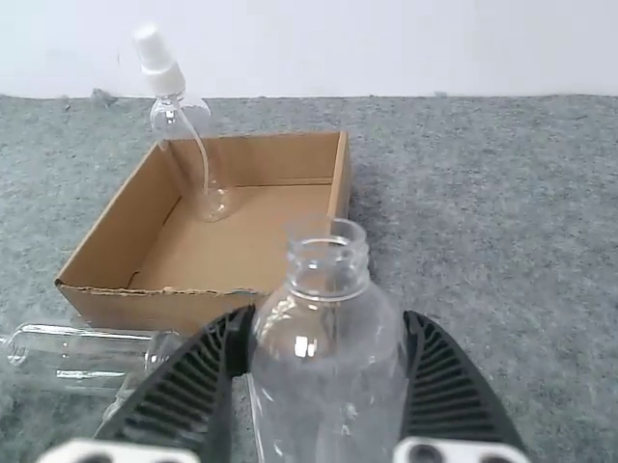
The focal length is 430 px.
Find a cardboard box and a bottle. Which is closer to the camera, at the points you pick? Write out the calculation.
Cardboard box: at (151, 267), depth ≈ 31.7 cm
Bottle: at (329, 354), depth ≈ 10.8 cm
Depths: 10.8 < 31.7
Closer to the camera: bottle
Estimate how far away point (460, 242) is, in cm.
29.4
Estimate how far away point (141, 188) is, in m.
0.32
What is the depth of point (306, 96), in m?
0.48
